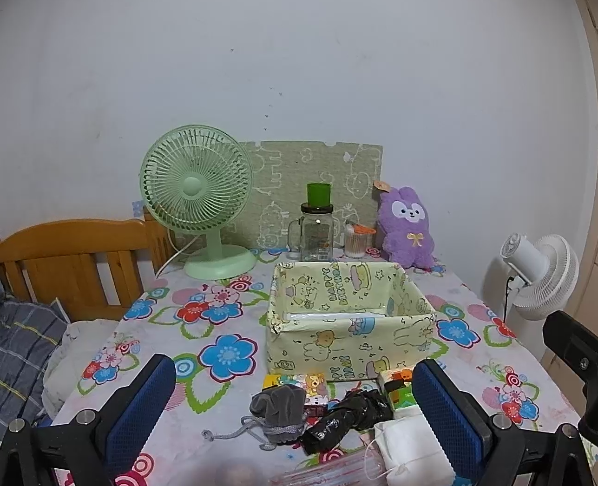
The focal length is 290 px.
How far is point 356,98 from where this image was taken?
2.139ft

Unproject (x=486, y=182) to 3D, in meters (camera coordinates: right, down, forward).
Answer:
(0.575, -0.203, 0.735)

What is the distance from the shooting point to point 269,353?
300 millimetres

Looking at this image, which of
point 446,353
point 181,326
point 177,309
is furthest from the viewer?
point 177,309

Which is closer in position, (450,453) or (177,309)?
(450,453)

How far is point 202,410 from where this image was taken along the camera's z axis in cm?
27.3

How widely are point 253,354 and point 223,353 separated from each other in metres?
0.044

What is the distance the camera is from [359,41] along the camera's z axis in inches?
23.42

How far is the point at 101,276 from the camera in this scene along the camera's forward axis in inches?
29.60

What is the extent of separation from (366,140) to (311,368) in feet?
1.918

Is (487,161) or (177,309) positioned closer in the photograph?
(177,309)

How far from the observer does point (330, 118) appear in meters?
0.668

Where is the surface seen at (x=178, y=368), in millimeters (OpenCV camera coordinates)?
(-163, 166, 334)

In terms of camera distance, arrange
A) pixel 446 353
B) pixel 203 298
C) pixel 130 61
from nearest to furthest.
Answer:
1. pixel 446 353
2. pixel 203 298
3. pixel 130 61

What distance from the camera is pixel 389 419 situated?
24.6 centimetres

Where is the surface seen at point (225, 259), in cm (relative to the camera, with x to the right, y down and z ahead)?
(-16.7, 3.6, 63.6)

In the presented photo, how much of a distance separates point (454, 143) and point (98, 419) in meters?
0.879

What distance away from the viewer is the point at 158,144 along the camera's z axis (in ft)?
1.488

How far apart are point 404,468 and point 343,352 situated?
5.78 inches

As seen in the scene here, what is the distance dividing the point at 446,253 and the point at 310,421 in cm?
71.7

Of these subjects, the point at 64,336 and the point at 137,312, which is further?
the point at 64,336

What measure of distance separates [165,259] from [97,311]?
1.194ft

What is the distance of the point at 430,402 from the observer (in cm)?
8.4
